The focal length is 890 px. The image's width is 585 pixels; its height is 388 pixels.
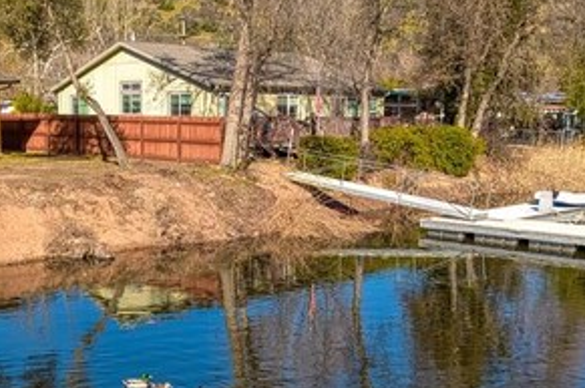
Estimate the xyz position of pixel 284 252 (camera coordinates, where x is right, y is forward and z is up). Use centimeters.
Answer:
(-27, 2763, -180)

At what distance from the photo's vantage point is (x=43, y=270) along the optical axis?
23.1 metres

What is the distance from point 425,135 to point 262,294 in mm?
19814

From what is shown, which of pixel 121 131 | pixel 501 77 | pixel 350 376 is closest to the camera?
pixel 350 376

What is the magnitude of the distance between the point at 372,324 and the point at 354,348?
2.05m

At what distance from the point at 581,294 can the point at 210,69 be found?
24.6 meters

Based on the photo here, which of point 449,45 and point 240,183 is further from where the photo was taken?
point 449,45

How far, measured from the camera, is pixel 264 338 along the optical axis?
17276 millimetres

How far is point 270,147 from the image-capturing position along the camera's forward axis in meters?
39.7

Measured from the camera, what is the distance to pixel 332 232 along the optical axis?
31232 mm

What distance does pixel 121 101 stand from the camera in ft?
143

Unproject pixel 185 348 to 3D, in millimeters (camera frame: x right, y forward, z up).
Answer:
(-1966, 16291, -2863)

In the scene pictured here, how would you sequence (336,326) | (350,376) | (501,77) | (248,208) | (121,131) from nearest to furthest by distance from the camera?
(350,376), (336,326), (248,208), (121,131), (501,77)

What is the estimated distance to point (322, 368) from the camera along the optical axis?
603 inches

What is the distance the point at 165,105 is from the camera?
4274 centimetres

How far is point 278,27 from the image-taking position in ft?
117

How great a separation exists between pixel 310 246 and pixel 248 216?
2.93m

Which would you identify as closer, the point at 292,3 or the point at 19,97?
the point at 292,3

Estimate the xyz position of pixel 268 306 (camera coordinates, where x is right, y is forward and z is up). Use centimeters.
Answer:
(-55, 2009, -254)

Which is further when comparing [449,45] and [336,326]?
[449,45]

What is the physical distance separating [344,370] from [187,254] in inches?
477

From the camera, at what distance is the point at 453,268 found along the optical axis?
25.8 meters

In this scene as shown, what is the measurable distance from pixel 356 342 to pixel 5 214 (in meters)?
12.2
